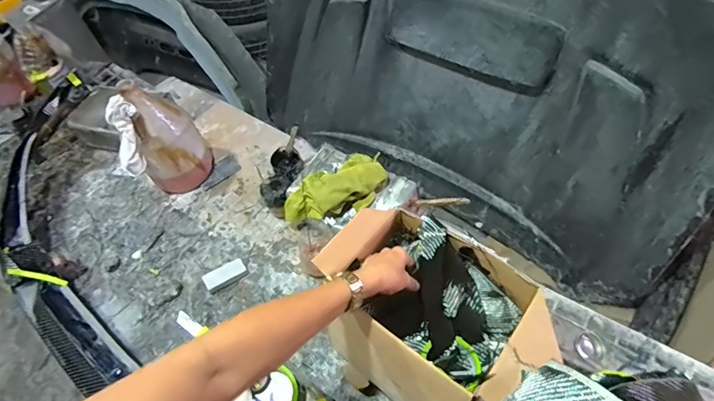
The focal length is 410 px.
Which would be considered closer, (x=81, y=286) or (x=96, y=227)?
(x=81, y=286)

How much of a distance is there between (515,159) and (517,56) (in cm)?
36.6

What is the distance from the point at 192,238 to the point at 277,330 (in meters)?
0.612

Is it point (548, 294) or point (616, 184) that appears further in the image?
point (616, 184)

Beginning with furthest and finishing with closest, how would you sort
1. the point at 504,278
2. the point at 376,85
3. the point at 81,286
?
the point at 376,85
the point at 81,286
the point at 504,278

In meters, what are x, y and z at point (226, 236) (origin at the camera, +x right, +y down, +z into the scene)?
(-0.306, 0.084, 0.956)

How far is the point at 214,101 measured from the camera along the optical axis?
4.167ft

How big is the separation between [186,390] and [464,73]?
1397mm

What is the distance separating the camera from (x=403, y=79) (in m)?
1.636

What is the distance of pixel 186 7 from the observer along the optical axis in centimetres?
208.1

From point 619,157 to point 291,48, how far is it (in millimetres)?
1360

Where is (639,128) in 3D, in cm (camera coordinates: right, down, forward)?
(82.1, -21.0, 119.0)

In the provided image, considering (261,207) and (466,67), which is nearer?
(261,207)

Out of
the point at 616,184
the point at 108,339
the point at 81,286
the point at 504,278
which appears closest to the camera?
the point at 504,278

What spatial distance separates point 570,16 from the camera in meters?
1.173

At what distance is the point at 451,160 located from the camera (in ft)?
5.492

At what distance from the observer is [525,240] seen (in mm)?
1590

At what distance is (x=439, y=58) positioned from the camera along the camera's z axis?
4.847 feet

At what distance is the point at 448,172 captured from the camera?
1692 millimetres

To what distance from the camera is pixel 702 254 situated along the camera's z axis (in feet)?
4.404

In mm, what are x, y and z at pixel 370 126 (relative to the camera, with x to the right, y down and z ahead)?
(61, -331, 1818)

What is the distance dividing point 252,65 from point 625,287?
1858 millimetres

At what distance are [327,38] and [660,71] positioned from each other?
117.4 centimetres
